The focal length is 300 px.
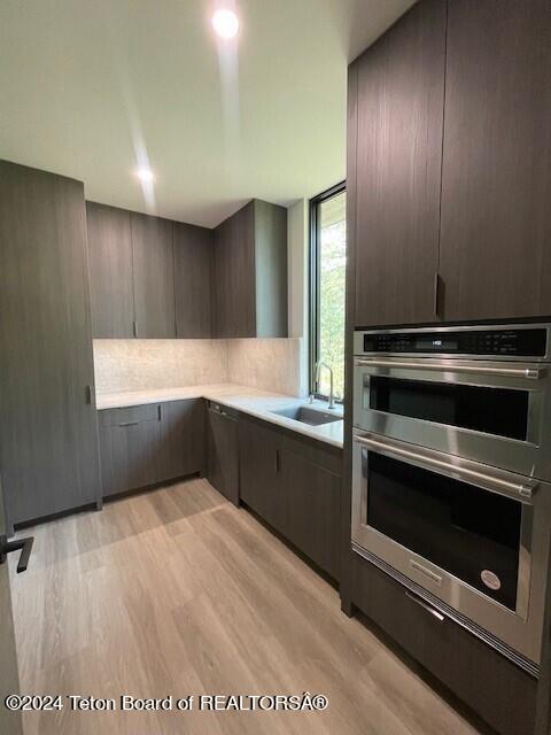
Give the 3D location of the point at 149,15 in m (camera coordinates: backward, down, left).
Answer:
(-1.14, -1.32, 0.47)

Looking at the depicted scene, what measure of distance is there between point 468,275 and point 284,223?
216 cm

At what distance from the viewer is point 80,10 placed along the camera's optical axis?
44.3 inches

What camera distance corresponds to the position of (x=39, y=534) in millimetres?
2279

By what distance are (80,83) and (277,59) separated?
0.93 meters

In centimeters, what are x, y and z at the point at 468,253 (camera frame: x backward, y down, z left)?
(-101, -38, -65)

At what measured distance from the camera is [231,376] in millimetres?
3877

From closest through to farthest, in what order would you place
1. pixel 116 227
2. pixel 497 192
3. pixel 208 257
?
pixel 497 192, pixel 116 227, pixel 208 257

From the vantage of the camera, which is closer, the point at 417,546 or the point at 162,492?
the point at 417,546

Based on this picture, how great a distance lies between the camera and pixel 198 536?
2219 mm

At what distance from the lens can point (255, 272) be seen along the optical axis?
2.68 metres

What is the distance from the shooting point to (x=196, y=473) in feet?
10.5

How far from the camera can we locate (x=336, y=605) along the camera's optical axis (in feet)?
5.38

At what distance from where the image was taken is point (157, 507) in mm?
2635

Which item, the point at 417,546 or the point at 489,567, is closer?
the point at 489,567

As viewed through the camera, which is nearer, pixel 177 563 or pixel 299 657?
pixel 299 657

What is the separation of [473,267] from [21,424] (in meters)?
2.87

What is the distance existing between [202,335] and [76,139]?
1858mm

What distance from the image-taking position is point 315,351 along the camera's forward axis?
2.80 m

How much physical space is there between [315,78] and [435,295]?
121cm

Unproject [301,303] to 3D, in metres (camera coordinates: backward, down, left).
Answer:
(-2.74, -0.58, -0.23)

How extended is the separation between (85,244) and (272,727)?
301cm

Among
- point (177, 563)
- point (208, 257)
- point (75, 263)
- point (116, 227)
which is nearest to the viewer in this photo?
point (177, 563)
